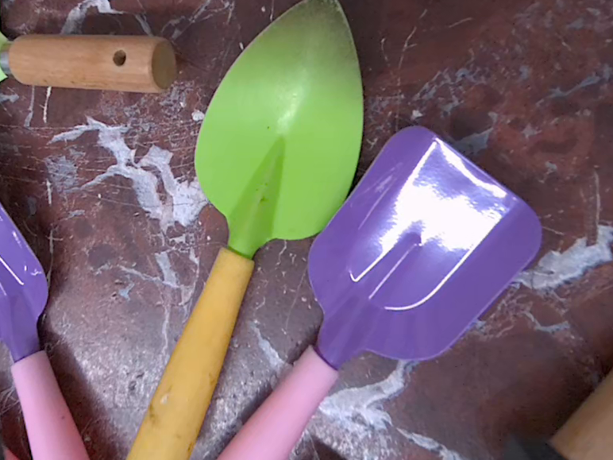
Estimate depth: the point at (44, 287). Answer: approximately 10.0 inches
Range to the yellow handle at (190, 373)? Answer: approximately 9.2 inches
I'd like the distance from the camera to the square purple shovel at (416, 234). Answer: approximately 9.1 inches
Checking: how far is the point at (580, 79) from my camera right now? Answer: approximately 9.2 inches
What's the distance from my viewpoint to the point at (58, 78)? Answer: approximately 8.9 inches
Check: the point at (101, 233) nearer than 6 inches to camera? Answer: nope
